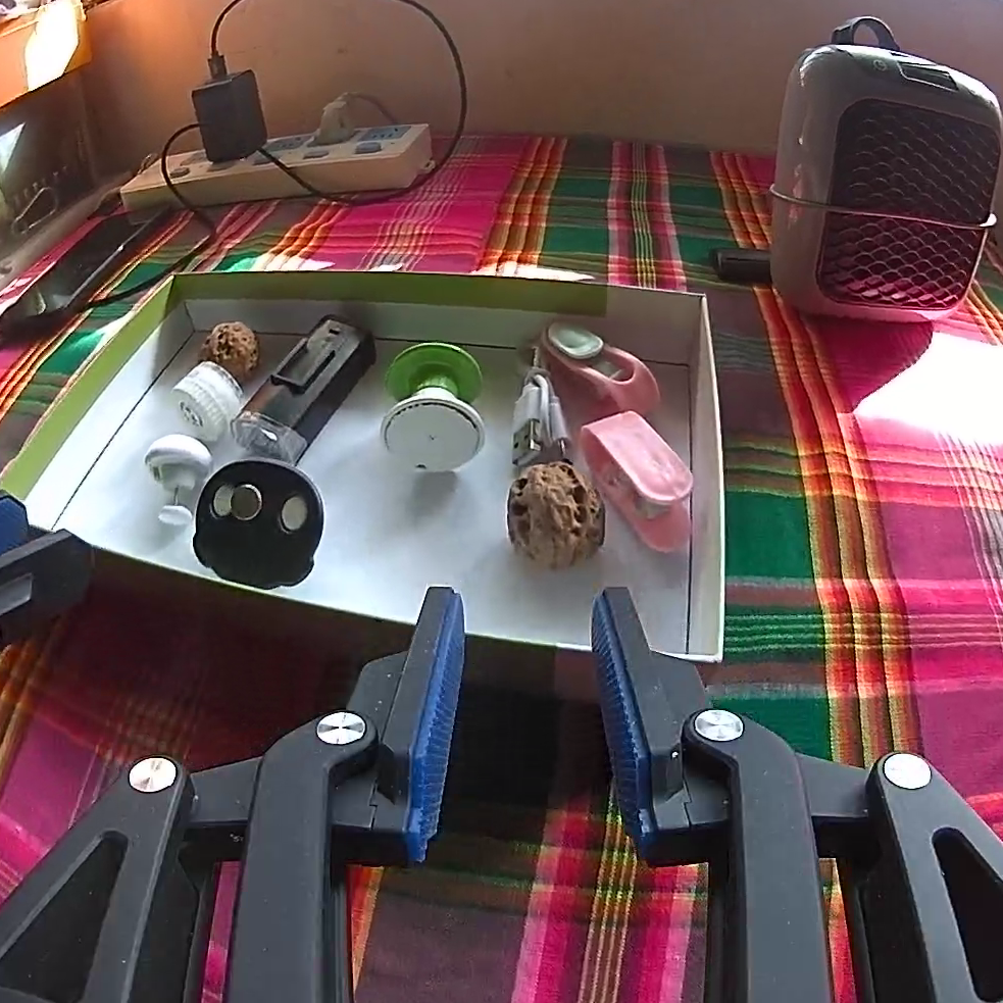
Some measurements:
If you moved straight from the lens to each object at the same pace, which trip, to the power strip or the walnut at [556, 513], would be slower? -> The power strip.
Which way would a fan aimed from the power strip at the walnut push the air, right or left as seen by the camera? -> Right.
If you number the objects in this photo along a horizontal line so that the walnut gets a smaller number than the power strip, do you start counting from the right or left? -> Right.
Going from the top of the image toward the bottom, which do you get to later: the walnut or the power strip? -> The walnut.
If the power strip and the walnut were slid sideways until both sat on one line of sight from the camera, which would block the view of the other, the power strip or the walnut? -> The walnut.
